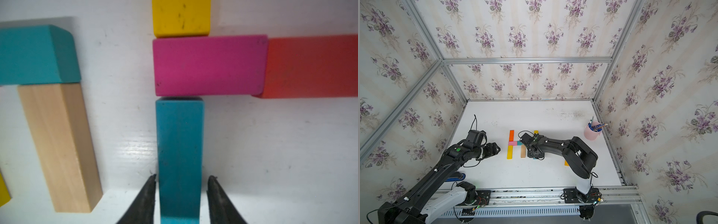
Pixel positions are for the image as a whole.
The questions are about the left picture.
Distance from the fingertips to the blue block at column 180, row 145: 34 millimeters.
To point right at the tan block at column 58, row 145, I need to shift 87 millimeters left and 31 millimeters up.
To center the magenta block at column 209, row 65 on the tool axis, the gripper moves 12 millimeters right and 78 millimeters up.
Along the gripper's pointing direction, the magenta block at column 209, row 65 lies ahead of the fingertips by 12 millimeters.
